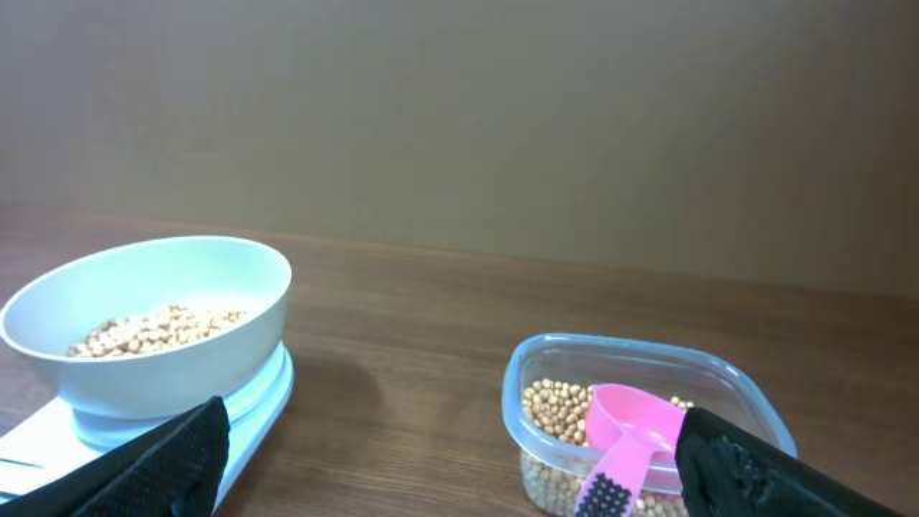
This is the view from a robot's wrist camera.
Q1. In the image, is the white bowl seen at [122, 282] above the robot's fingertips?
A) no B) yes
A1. B) yes

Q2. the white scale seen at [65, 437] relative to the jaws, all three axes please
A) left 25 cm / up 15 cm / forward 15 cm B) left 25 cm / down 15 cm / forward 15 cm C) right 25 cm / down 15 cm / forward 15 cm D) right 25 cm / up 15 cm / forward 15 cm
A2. B) left 25 cm / down 15 cm / forward 15 cm

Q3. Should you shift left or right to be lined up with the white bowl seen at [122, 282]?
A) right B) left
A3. B) left

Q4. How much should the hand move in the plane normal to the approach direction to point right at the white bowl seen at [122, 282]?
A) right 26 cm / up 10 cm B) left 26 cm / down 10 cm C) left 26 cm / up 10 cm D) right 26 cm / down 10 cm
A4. B) left 26 cm / down 10 cm

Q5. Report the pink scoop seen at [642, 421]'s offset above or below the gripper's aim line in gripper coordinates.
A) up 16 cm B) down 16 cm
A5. B) down 16 cm

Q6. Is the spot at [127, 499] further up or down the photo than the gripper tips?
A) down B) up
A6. A) down

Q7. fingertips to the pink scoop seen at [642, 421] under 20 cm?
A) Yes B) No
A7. B) No

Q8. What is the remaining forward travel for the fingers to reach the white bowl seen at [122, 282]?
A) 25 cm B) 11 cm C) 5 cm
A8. A) 25 cm

